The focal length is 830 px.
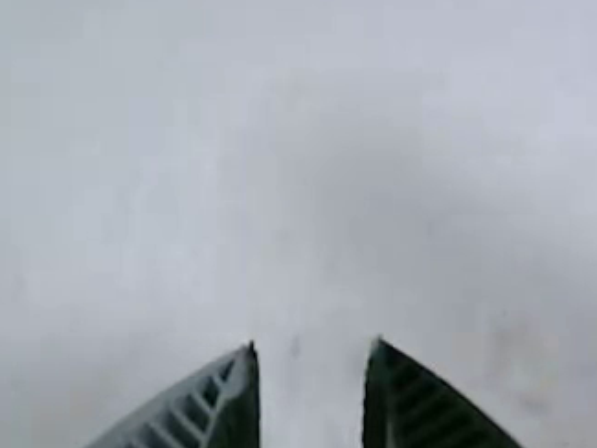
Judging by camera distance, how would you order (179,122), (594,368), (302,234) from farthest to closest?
(179,122) > (302,234) > (594,368)

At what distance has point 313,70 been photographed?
27.7cm

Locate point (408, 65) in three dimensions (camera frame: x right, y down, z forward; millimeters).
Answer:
(37, -53, 274)

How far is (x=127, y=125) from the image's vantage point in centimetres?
27.2

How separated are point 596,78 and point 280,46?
0.342 feet

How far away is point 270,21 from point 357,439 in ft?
0.501

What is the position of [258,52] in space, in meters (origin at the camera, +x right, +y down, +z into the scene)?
(-0.014, -0.059, 0.284)

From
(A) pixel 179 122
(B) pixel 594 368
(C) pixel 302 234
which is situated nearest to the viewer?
(B) pixel 594 368

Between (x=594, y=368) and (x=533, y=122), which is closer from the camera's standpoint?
(x=594, y=368)

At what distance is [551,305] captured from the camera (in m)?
0.223

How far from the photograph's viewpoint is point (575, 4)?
0.281 m

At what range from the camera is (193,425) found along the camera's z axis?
0.112m

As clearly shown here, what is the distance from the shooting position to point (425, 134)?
258 mm

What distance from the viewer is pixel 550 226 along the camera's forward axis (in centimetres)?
23.6

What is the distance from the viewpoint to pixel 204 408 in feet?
0.378

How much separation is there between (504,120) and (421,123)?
2.6 cm

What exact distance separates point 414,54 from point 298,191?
66 mm

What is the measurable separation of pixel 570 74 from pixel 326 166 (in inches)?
3.33

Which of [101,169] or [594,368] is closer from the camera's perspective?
[594,368]

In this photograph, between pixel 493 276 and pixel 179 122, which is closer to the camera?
pixel 493 276

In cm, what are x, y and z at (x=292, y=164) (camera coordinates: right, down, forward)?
(-0.2, -1.9, 25.7)

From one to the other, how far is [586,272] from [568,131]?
0.161 ft

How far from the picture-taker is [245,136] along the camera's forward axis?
0.869 ft
